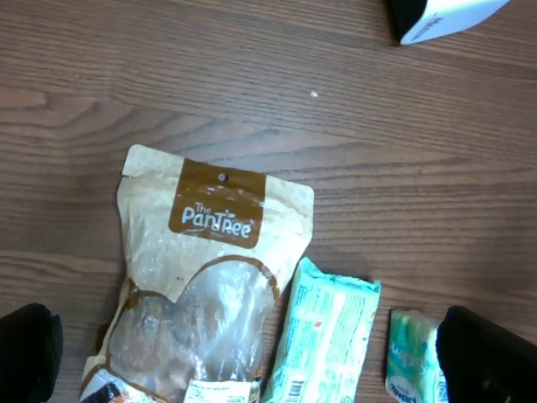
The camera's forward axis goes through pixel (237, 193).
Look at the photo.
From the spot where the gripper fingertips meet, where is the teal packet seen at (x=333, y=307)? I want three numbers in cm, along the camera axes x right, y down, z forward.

(7.8, 5.8, 20.9)

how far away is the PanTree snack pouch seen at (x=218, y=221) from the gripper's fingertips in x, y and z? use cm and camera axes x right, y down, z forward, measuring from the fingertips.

(-1.3, -1.3, 19.2)

